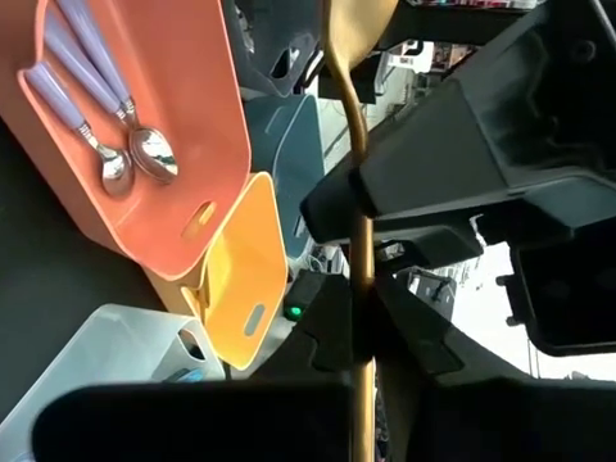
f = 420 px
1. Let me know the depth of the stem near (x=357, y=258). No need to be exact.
Roughly 10 cm.
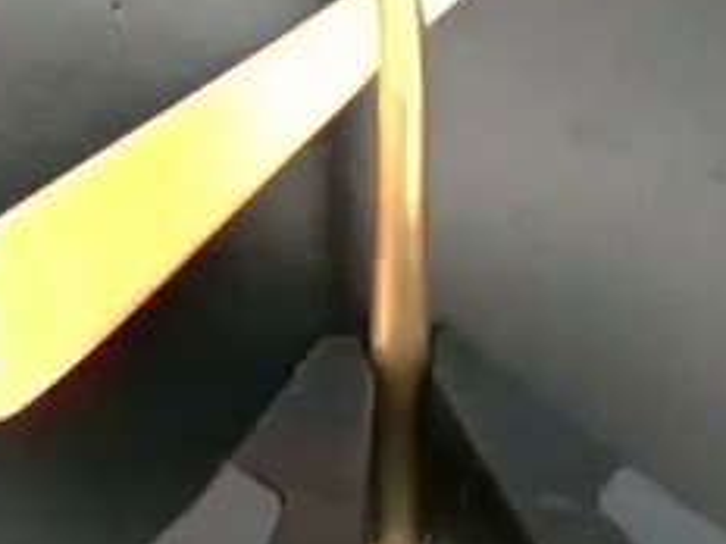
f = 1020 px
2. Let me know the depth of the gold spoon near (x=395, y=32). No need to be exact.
Roughly 10 cm.
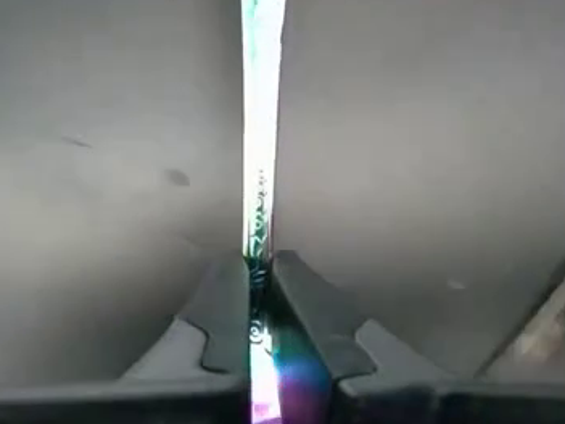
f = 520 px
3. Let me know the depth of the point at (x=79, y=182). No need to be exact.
Roughly 15 cm.
